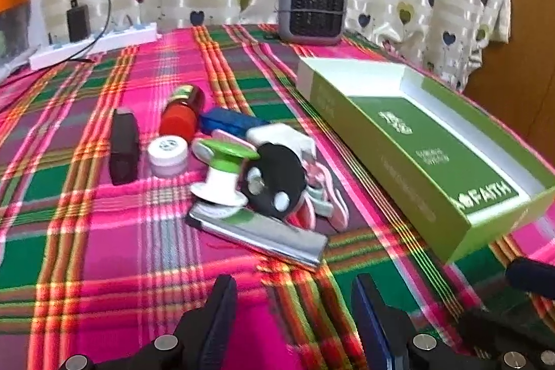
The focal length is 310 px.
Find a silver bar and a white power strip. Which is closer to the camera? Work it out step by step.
Silver bar: at (260, 233), depth ~ 15.8 cm
White power strip: at (90, 47), depth ~ 41.5 cm
Compare the depths: 15.8 < 41.5
Closer: silver bar
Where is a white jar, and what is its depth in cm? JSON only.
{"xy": [167, 156], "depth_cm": 18.7}
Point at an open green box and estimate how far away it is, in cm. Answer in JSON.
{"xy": [425, 156], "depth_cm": 24.7}
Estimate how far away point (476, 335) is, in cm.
11.1
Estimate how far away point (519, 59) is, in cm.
76.1
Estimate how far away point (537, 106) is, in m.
0.746
